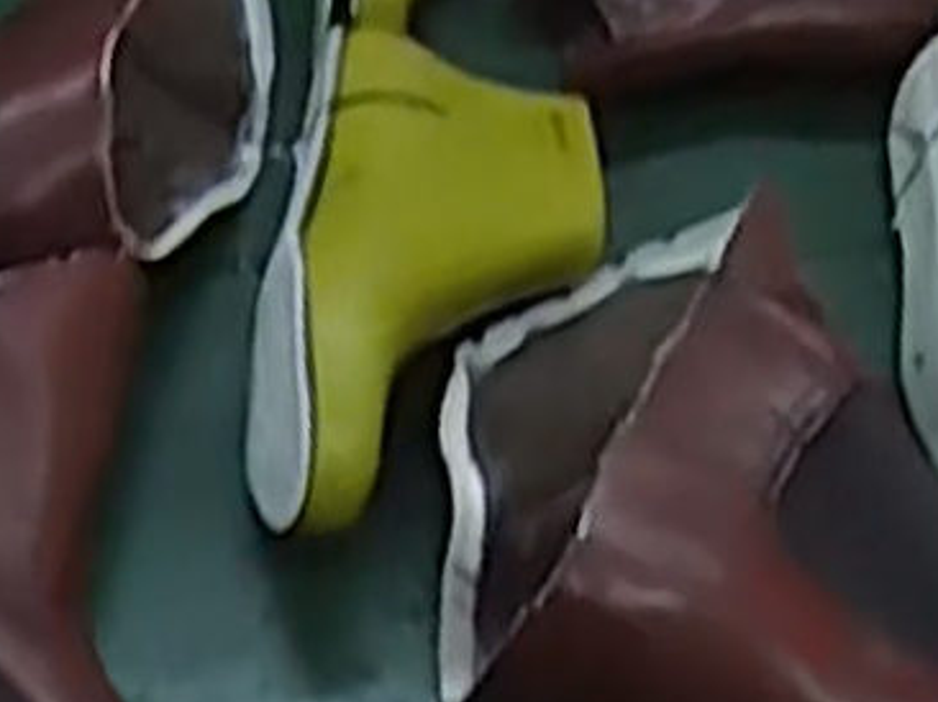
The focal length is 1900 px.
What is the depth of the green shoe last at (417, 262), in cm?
67.6
